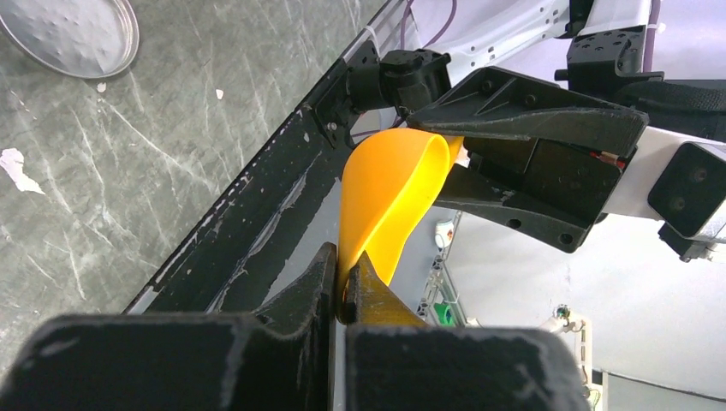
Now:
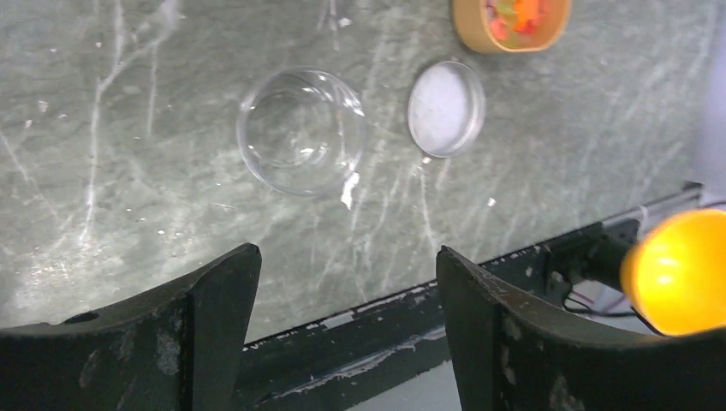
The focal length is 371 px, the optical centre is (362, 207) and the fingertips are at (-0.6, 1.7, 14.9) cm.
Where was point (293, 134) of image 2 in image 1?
out of view
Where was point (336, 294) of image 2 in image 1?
[115, 285]
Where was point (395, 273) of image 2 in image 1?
[168, 221]
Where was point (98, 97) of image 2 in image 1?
out of view
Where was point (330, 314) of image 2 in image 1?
[125, 307]
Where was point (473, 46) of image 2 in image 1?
out of view
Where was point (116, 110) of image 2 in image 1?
out of view
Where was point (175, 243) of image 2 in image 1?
out of view
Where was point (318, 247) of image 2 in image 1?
[40, 256]
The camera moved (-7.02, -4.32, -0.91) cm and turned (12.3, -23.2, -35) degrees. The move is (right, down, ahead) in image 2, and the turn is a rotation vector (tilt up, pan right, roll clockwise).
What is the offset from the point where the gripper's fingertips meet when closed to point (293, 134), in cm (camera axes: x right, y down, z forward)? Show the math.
Match in image 1: out of view, so can't triangulate
Depth by eye ≈ 29.0 cm
Right of the camera = (x - centre x) * depth / focal length = (293 - 362) * 29.0 / 371 = -5.4 cm
Down from the camera = (y - centre y) * depth / focal length = (134 - 207) * 29.0 / 371 = -5.7 cm
From the fingertips = (right, down, depth) - fingertips = (-5.4, -5.7, 29.0) - (-0.6, 1.7, 14.9) = (-4.8, -7.4, 14.1) cm
Would closing now pinch that exact spot? no
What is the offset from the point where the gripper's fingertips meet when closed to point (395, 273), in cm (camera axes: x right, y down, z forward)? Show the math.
Match in image 1: (168, 221)
Lens distortion: small
Corrected for the turn = (168, 221) rotated by (-12.3, 23.2, 35) degrees = (326, 232)
Disparity in x = 326 - 395 = -69 px
Pixels from centre = 326 - 362 = -36 px
Depth = (focal length * move right - pixels from centre * move ahead) / disparity = (371 * (-7.02) - (-36) * (-0.91)) / (-69) = (-2604.42 - 32.76) / (-69) = -2637.18 / (-69) = 38.2 cm
Right of the camera = (x - centre x) * depth / focal length = (395 - 362) * 38.2 / 371 = 3.4 cm
Down from the camera = (y - centre y) * depth / focal length = (273 - 207) * 38.2 / 371 = 6.8 cm
From the fingertips = (right, down, depth) - fingertips = (3.4, 6.8, 38.2) - (-0.6, 1.7, 14.9) = (4.0, 5.1, 23.3) cm
Would closing now pinch that exact spot? no
